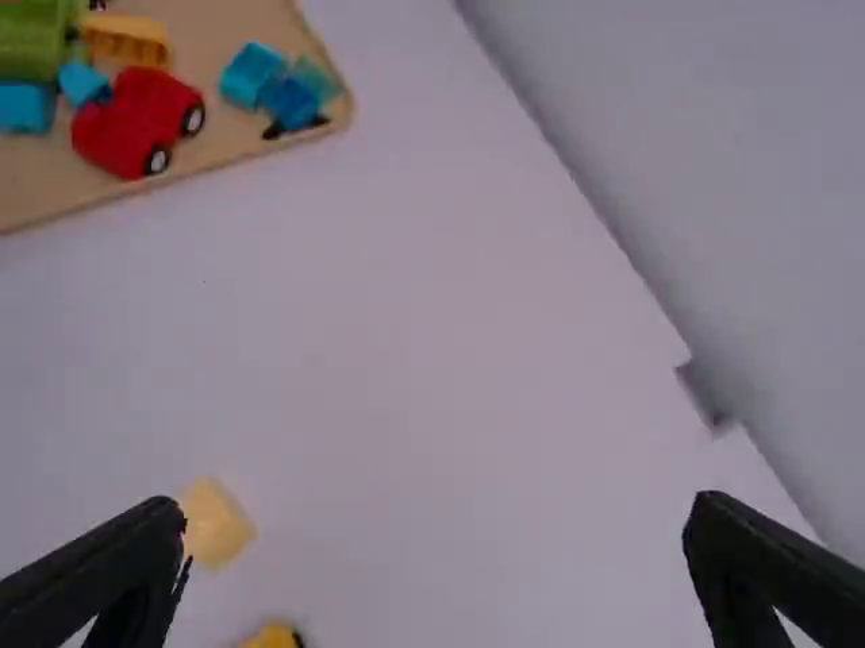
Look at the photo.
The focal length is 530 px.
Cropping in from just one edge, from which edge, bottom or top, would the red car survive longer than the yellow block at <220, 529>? bottom
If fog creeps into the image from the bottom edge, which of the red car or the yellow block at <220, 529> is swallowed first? the yellow block
